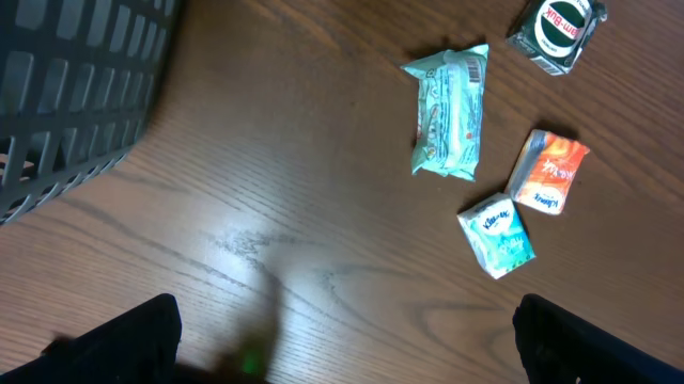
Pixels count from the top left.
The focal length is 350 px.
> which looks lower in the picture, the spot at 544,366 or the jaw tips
The spot at 544,366.
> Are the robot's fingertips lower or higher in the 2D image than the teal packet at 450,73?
Lower.
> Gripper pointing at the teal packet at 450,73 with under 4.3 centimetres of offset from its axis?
No.
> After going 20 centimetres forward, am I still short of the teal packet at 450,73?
Yes.
